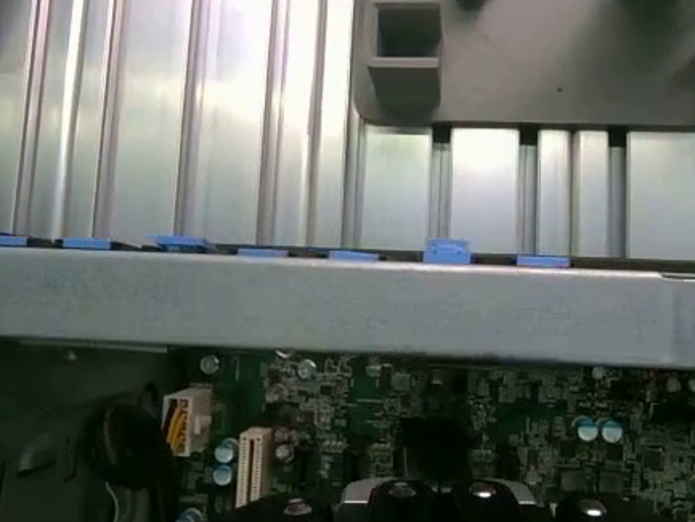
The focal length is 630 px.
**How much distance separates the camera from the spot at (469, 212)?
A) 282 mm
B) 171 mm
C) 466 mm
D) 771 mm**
A) 282 mm

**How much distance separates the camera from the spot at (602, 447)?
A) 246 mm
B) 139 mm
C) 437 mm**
A) 246 mm

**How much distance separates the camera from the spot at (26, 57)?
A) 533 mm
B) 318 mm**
B) 318 mm

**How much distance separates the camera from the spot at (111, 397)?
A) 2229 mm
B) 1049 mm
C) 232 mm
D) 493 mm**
C) 232 mm

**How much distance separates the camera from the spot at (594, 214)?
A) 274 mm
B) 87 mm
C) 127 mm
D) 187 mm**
A) 274 mm

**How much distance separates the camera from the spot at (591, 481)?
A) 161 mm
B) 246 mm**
B) 246 mm

